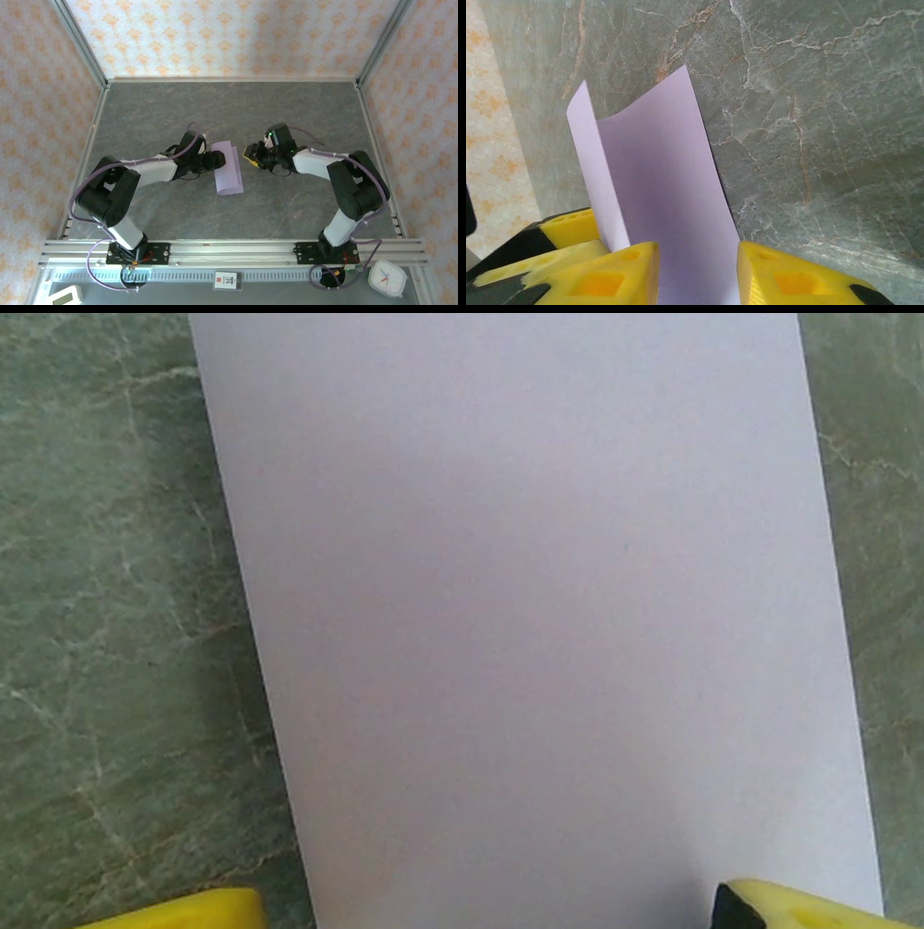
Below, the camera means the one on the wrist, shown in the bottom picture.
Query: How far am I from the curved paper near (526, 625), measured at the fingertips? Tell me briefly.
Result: From the end effector fingertips to the curved paper near (526, 625) it is 1.5 inches.
